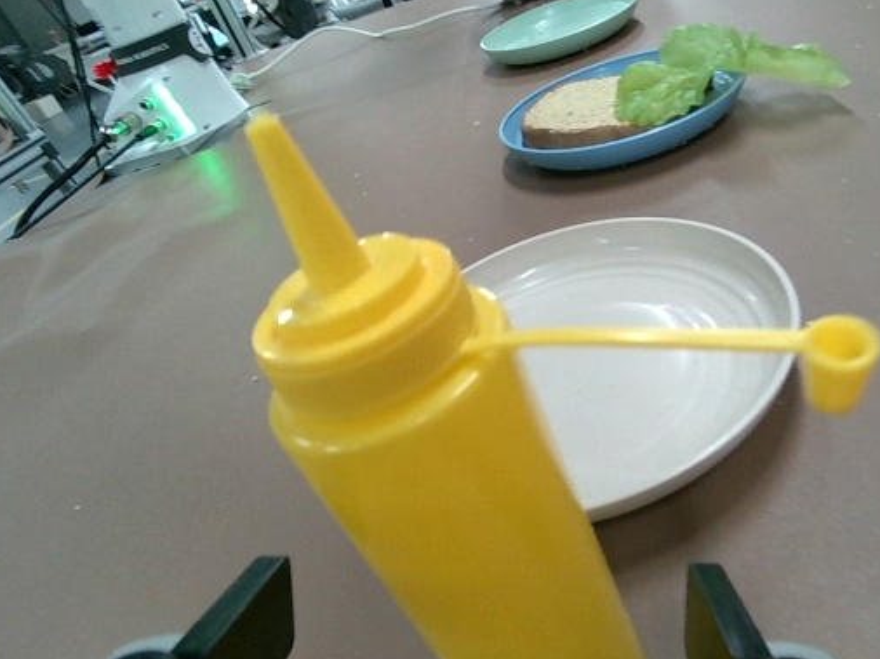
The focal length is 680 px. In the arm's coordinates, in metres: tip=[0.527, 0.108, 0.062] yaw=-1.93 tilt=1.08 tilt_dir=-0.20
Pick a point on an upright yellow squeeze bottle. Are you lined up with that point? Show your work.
Upright yellow squeeze bottle: at (449, 485)
Spot straight below the gripper: (495, 576)
Error right in the picture ≈ 0.012 m (measured in the arm's xy plane; from this camera angle, the point appears left of the landing spot)
Error up in the picture ≈ -0.021 m (measured in the arm's xy plane; from this camera angle, the point appears above the landing spot)
Picture right, in the arm's axes = (cos(yaw), sin(yaw)) = (cos(-1.93), sin(-1.93)) = (-0.352, -0.936)
Picture up, in the arm's axes = (-sin(yaw), cos(yaw)) = (0.936, -0.352)
Move = error right × picture right + error up × picture up = 0.012 × (-0.352, -0.936) + (-0.021) × (0.936, -0.352) = (-0.024, -0.004) m
Goal = tip + move = (0.527, 0.108) + (-0.024, -0.004) = (0.503, 0.104) m
Length of the move = √((-0.024)² + (-0.004)²) = 0.024 m
Lined up (within 0.02 m)? 0.024 ≥ 0.02, so no
